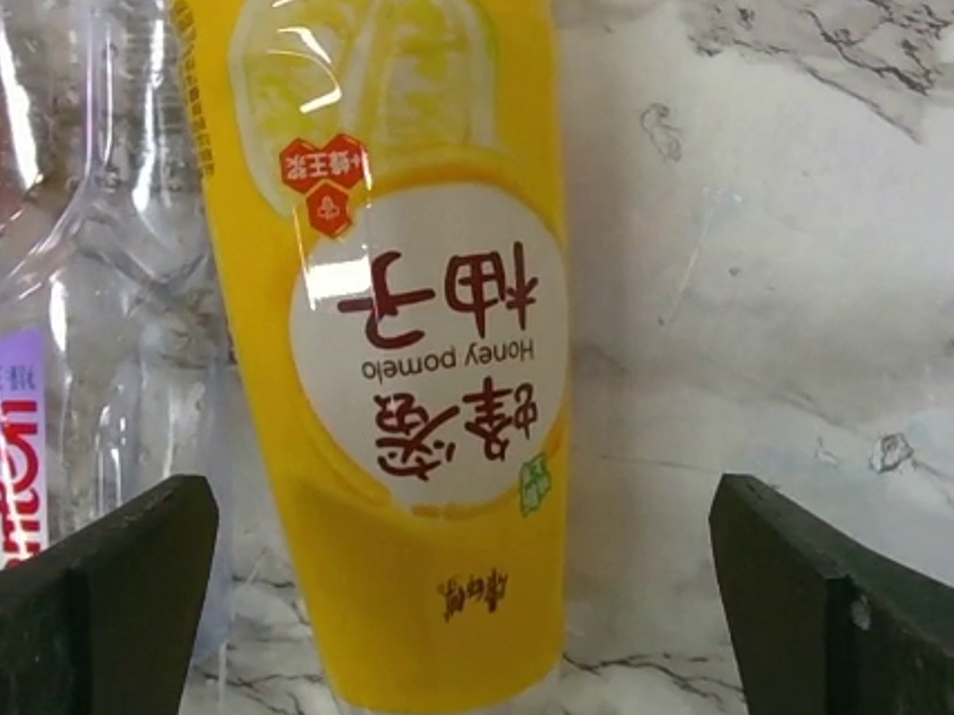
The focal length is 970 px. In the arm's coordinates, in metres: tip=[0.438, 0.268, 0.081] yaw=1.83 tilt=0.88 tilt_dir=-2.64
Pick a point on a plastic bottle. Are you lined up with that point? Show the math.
Plastic bottle: pixel (81, 278)
Spot straight below the gripper: (476, 484)
Gap right in the picture ≈ -0.084 m
Gap up in the picture ≈ 0.036 m
Picture right, in the arm's axes = (cos(yaw), sin(yaw)) = (cos(1.83), sin(1.83)) = (-0.256, 0.967)
Picture up, in the arm's axes = (-sin(yaw), cos(yaw)) = (-0.967, -0.256)
Move = gap right · picture right + gap up · picture up = -0.084 · (-0.256, 0.967) + 0.036 · (-0.967, -0.256) = (-0.013, -0.090) m
New position = tip + move = (0.438, 0.268) + (-0.013, -0.090) = (0.425, 0.178) m
Distance to move = √((-0.013)² + (-0.090)²) = 0.091 m
Lined up (within 0.02 m)? 0.091 ≥ 0.02, so no
